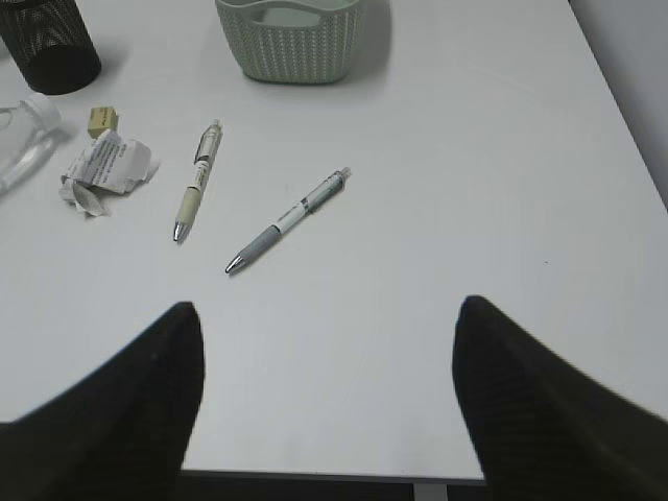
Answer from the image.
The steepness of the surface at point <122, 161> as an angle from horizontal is 52 degrees.
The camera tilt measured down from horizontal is 55 degrees.
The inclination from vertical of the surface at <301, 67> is 10 degrees.
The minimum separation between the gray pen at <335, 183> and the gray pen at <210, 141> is 4.8 cm.
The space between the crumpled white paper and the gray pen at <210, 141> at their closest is 3.5 cm.
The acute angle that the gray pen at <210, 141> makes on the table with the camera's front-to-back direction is 7 degrees.
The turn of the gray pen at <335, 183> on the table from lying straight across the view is 48 degrees.
